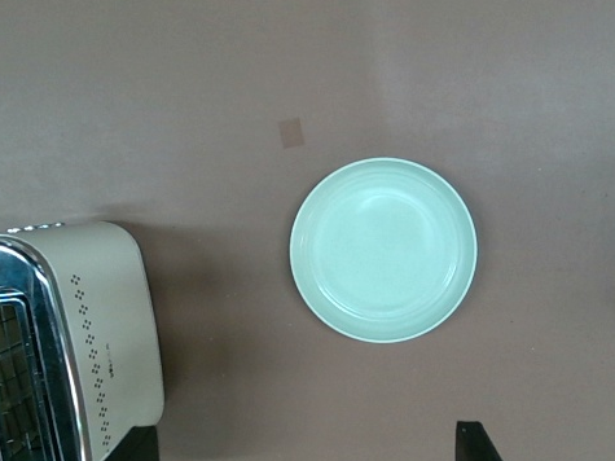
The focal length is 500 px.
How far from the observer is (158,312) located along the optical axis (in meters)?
0.586

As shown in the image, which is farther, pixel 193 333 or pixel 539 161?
pixel 193 333

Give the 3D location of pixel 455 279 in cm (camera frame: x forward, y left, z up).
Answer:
(53.4, -16.0, -5.3)

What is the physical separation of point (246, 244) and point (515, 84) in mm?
340

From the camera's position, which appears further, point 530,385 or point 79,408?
point 530,385

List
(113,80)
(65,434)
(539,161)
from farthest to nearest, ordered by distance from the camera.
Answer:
(113,80) → (539,161) → (65,434)

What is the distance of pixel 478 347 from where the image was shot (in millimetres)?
553

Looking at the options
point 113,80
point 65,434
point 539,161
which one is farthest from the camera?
point 113,80

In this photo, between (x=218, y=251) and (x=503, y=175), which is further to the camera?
(x=218, y=251)

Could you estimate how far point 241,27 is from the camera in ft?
1.796

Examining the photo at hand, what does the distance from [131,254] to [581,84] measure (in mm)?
512

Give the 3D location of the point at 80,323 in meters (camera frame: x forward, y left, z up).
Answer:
(0.430, 0.189, -0.078)

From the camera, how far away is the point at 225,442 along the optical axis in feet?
1.945

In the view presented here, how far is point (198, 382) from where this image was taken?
23.19 inches

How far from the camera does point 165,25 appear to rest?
1.821 feet

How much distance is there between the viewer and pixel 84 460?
0.418 m

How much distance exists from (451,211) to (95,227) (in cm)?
36.9

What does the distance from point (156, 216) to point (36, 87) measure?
0.628 feet

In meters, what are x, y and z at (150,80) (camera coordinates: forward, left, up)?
(0.562, 0.170, 0.163)

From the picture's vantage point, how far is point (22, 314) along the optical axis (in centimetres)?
40.5

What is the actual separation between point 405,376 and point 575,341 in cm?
19.6

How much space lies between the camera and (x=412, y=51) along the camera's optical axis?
532 mm

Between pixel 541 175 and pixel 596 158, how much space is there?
0.200ft
